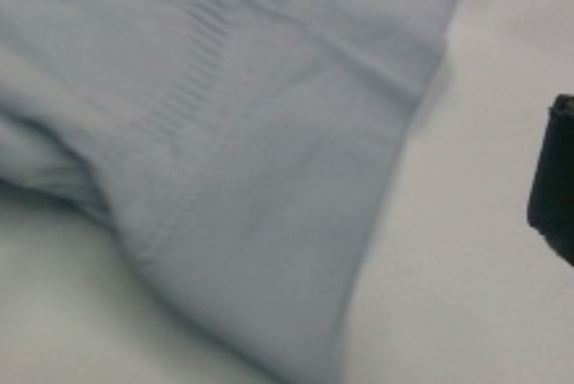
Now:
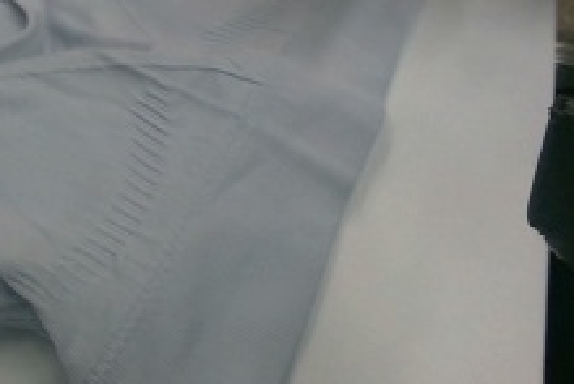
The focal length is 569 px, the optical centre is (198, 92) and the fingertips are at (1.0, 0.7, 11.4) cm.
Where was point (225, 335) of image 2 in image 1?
[289, 224]
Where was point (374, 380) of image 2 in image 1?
[450, 282]
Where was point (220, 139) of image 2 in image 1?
[281, 42]
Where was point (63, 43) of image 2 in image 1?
out of view
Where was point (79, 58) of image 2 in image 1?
out of view
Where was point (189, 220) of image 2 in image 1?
[249, 114]
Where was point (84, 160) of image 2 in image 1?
[140, 48]
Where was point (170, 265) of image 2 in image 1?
[233, 148]
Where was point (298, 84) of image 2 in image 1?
[361, 3]
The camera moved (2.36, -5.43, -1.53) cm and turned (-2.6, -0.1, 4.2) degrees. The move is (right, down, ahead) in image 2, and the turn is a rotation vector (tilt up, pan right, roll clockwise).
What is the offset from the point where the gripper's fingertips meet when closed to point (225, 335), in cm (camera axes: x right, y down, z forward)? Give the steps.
Same point in image 1: (289, 224)
Lens distortion: small
With the camera's turn undone = (289, 224) rotated by (2.6, 0.1, -4.2) degrees = (298, 190)
Shift in y = 190 - 335 = -145 px
Pixels from centre = 190 - 92 = 98 px
Depth = (focal length * move down - pixels from centre * move ahead) / shift = (569 * (-5.43) - 98 * (-1.53)) / (-145) = (-3089.67 - (-149.94)) / (-145) = -2939.73 / (-145) = 20.3 cm
Right of the camera = (x - centre x) * depth / focal length = (225 - 198) * 20.3 / 569 = 1.0 cm
Down from the camera = (y - centre y) * depth / focal length = (335 - 92) * 20.3 / 569 = 8.7 cm
From the fingertips = (right, down, depth) - fingertips = (1.0, 8.7, 20.3) - (1.0, 0.7, 11.4) = (0.0, 8.0, 8.9) cm
Would closing now pinch that exact spot? no
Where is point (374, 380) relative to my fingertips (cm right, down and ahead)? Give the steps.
Same point in image 1: (450, 282)
Lens distortion: small
With the camera's turn undone = (450, 282) rotated by (2.6, 0.1, -4.2) degrees = (460, 235)
Shift in y = 235 - 380 = -145 px
Pixels from centre = 235 - 92 = 143 px
Depth = (focal length * move down - pixels from centre * move ahead) / shift = (569 * (-5.43) - 143 * (-1.53)) / (-145) = (-3089.67 - (-218.79)) / (-145) = -2870.88 / (-145) = 19.8 cm
Right of the camera = (x - centre x) * depth / focal length = (374 - 198) * 19.8 / 569 = 6.1 cm
Down from the camera = (y - centre y) * depth / focal length = (380 - 92) * 19.8 / 569 = 10.0 cm
From the fingertips = (right, down, depth) - fingertips = (6.1, 10.0, 19.8) - (1.0, 0.7, 11.4) = (5.1, 9.3, 8.4) cm
Would closing now pinch that exact spot? no
